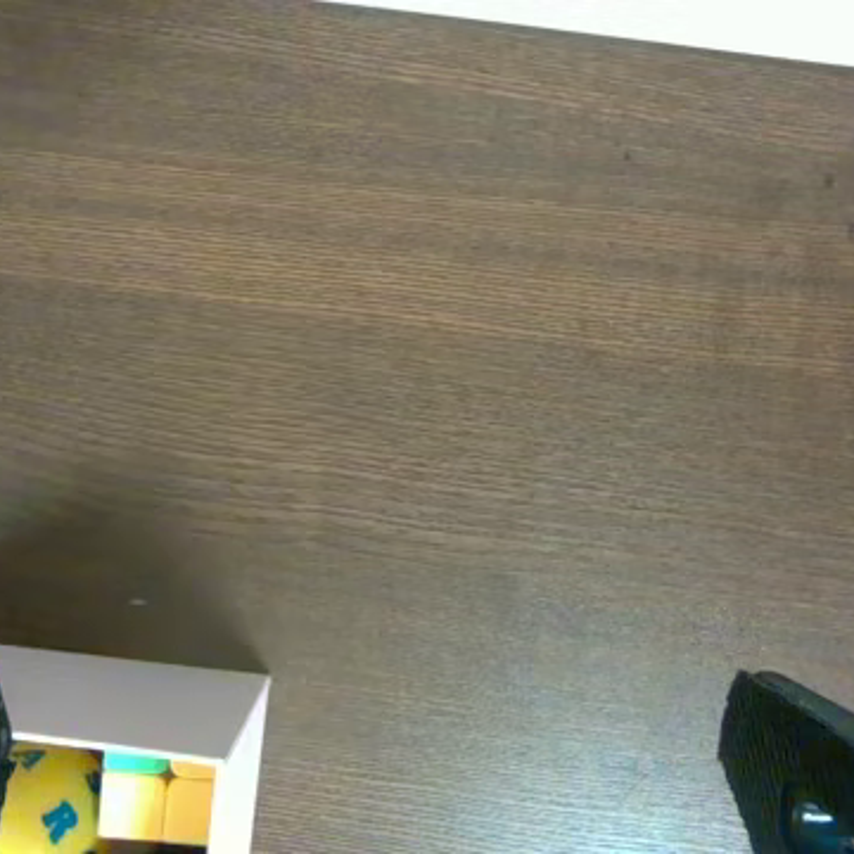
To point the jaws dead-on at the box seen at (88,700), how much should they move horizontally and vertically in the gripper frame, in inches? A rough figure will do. left by 4 in and down by 5 in
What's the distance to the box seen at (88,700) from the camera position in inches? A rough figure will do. approx. 11 in
